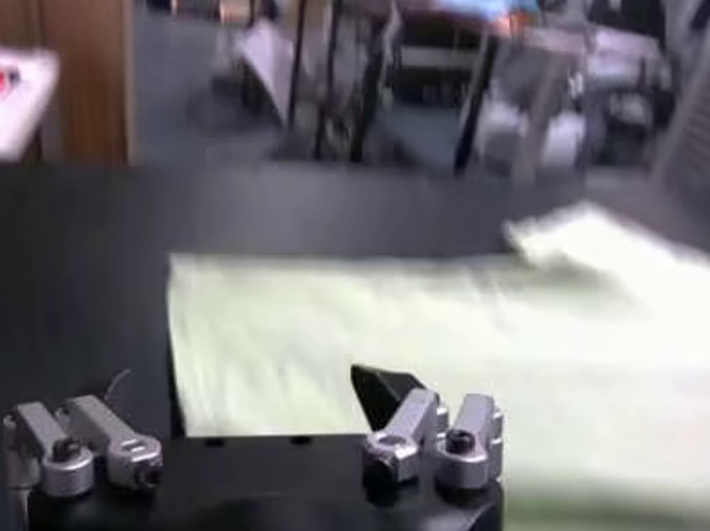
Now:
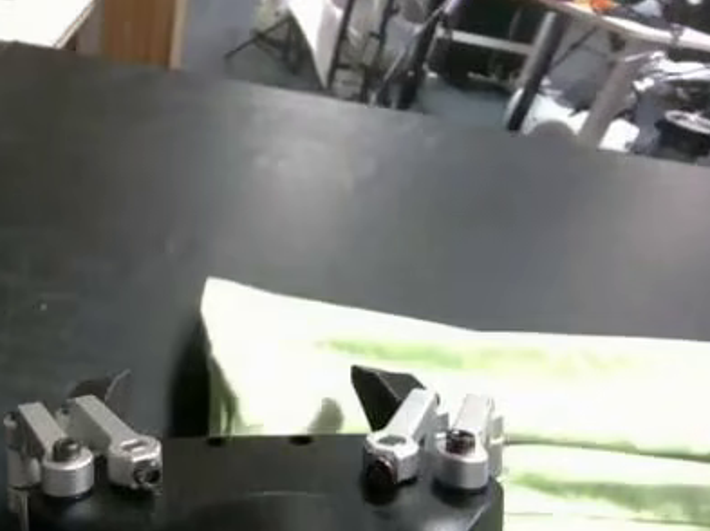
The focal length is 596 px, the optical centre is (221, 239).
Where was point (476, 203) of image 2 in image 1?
[393, 252]
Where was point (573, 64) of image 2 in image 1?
[515, 69]
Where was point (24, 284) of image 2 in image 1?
[8, 390]
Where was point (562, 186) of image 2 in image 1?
[472, 223]
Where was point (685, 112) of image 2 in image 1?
[622, 104]
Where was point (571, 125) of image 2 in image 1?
[522, 129]
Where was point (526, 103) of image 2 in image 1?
[475, 116]
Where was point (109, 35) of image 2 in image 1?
[68, 116]
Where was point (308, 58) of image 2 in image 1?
[266, 98]
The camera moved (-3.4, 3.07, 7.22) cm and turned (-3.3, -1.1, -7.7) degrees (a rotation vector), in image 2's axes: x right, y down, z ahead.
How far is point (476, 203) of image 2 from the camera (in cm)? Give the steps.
Same point in image 1: (393, 252)
Lens distortion: small
With the camera's turn undone = (393, 252) rotated by (3.3, 1.1, 7.7) degrees = (404, 242)
Parallax in x = 404 - 476 = -72 px
Pixels from centre = 404 - 221 = 183 px
Depth = (focal length * move right - pixels from centre * move ahead) / parallax = (596 * (-3.4) - 183 * 7.22) / (-72) = (-2026.4 - 1321.26) / (-72) = -3347.66 / (-72) = 46.5 cm
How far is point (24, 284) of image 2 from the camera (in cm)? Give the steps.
Same point in image 1: (8, 390)
Lens distortion: small
With the camera's turn undone = (8, 390) rotated by (3.3, 1.1, 7.7) degrees = (7, 325)
Parallax in y = 325 - 284 = 41 px
Pixels from centre = 325 - 239 = 86 px
Depth = (focal length * move down - pixels from centre * move ahead) / parallax = (596 * 3.07 - 86 * 7.22) / 41 = (1829.72 - 620.92) / 41 = 1208.8 / 41 = 29.5 cm
